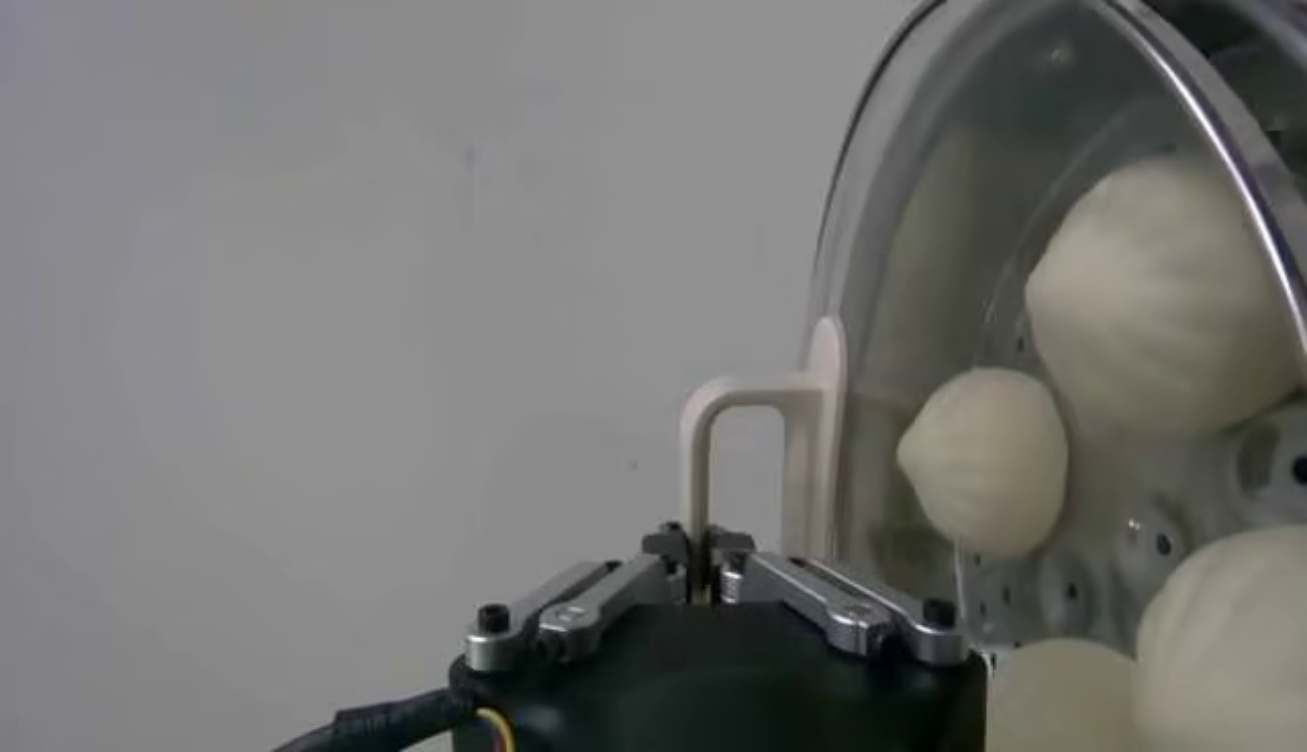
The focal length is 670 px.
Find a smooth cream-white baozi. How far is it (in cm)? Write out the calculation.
Pixel: (983, 444)
Endpoints: (919, 502), (1062, 427)
Size in the image = sqrt((1062 - 919)**2 + (502 - 427)**2) = 161 px
Actual size ~ 6.4 cm
Distance from the camera = focal length * actual size / size in the image = 670 * 6.4 / 161 = 26.6 cm
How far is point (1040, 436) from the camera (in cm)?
27.1
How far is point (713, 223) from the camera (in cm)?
49.7
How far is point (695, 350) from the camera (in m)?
0.513
